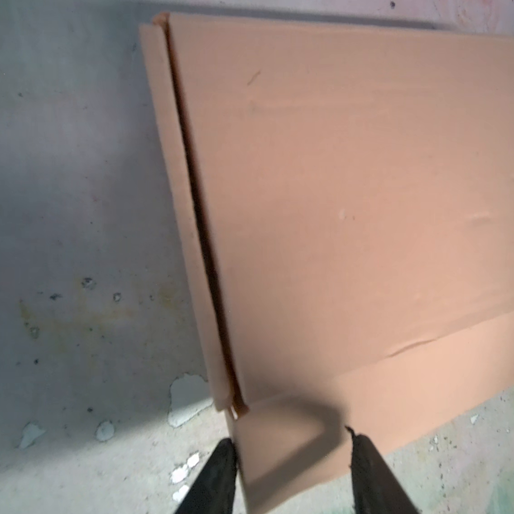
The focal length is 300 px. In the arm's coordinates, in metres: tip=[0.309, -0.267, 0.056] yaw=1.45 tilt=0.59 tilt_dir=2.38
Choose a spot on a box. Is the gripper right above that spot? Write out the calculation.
Box: at (364, 189)
Going straight down, the gripper lands at: (295, 441)
Gap right in the image ≈ 0.022 m
Gap up in the image ≈ 0.074 m
Image right, in the arm's axes = (cos(yaw), sin(yaw)) = (cos(1.45), sin(1.45)) = (0.121, 0.993)
Image up, in the arm's axes = (-sin(yaw), cos(yaw)) = (-0.993, 0.121)
Move = gap right × image right + gap up × image up = 0.022 × (0.121, 0.993) + 0.074 × (-0.993, 0.121) = (-0.071, 0.031) m
New position = tip + move = (0.309, -0.267) + (-0.071, 0.031) = (0.238, -0.236) m
Distance to move = √((-0.071)² + 0.031²) = 0.077 m
Lined up (within 0.02 m)? 0.077 ≥ 0.02, so no
